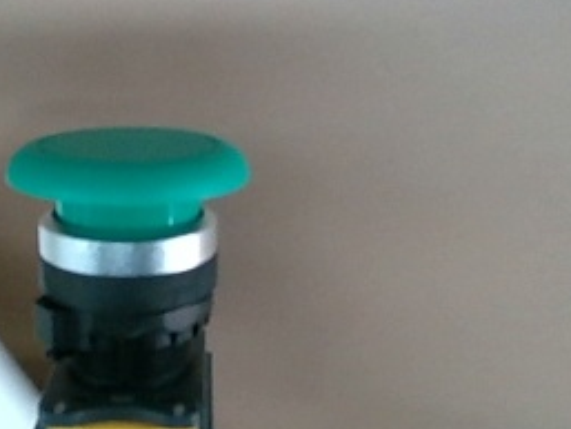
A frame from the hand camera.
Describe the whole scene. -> A mushroom-shaped green push button with a silver ring and a black body stands on the left side of the view. Behind it is a plain, blurry brownish-grey surface, and part of something white shows at the lower left edge.
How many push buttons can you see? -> There is one push button.
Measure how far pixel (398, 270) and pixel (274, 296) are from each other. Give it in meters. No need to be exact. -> 0.05 metres.
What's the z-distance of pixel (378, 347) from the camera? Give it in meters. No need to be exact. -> 0.37 metres.
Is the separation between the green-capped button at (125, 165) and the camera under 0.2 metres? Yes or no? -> Yes.
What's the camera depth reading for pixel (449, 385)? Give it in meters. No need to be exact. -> 0.38 metres.
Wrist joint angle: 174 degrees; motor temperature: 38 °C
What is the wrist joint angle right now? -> The wrist joint angle is 174 degrees.
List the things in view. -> Push button with metal ring and black base, plain brownish background, white object at the lower left edge
